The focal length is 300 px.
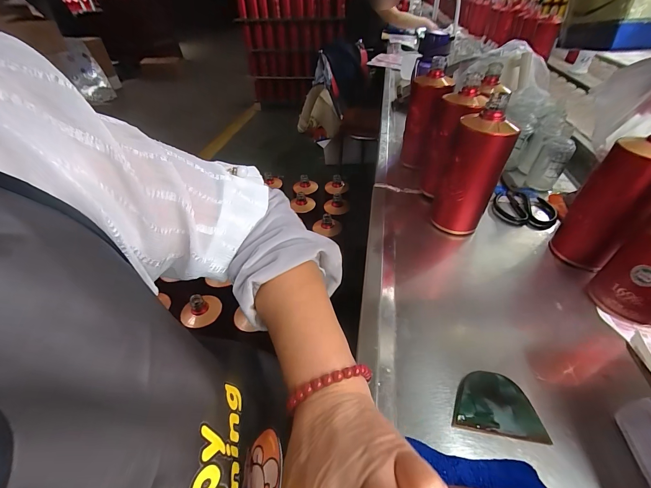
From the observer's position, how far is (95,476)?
0.117 m

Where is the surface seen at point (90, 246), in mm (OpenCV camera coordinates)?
(-132, 1, 167)

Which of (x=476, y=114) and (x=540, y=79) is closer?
(x=476, y=114)

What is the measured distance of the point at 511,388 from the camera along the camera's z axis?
310 mm

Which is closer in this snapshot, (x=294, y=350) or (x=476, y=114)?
(x=294, y=350)

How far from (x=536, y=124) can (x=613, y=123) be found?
275mm

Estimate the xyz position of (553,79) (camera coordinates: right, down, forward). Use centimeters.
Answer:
(88.0, -63.5, 114.8)

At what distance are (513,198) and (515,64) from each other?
355mm

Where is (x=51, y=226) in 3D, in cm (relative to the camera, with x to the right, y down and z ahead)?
(-13.8, -0.9, 15.1)

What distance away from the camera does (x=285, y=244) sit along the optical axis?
0.272 m

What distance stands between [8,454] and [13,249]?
0.083 metres

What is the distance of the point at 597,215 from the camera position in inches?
16.62

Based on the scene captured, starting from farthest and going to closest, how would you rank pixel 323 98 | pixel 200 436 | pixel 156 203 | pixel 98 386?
1. pixel 323 98
2. pixel 156 203
3. pixel 200 436
4. pixel 98 386

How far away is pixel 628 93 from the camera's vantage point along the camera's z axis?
40.1 cm

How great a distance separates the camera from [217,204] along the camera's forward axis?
25.6 centimetres

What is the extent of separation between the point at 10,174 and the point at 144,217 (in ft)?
0.221

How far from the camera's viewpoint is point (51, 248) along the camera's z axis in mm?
147

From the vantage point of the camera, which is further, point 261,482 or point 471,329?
point 471,329

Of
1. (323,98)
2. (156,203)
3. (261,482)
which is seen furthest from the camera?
(323,98)

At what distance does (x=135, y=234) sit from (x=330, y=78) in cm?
147.6

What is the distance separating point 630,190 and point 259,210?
46.8 centimetres

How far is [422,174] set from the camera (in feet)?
2.030

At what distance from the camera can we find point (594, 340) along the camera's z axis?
1.434 feet
